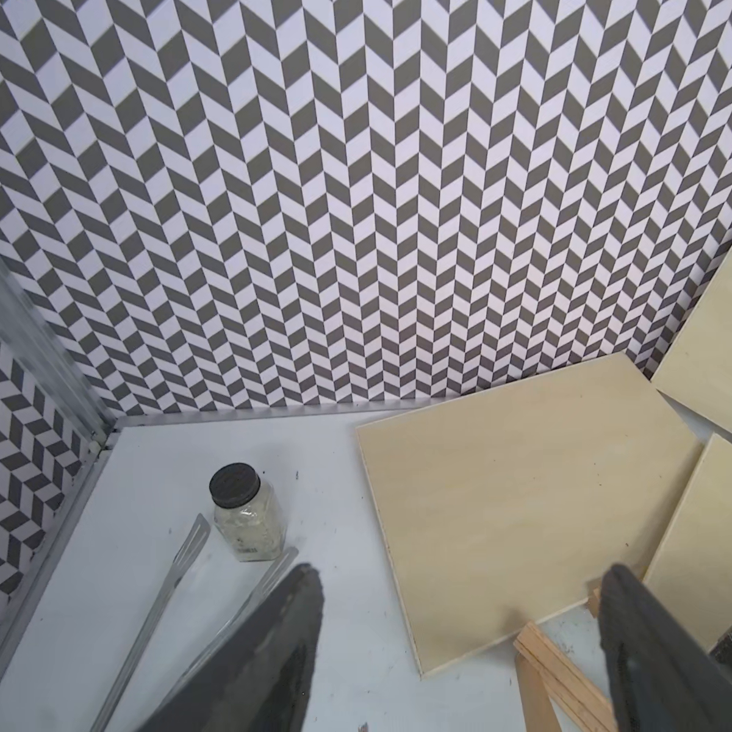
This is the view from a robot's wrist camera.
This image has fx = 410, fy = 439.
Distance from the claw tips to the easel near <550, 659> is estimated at 357 mm.
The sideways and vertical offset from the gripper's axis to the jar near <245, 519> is 184 mm left and 221 mm down.
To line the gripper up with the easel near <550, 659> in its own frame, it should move 114 mm right and 297 mm down.
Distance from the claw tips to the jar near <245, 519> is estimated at 380 mm.
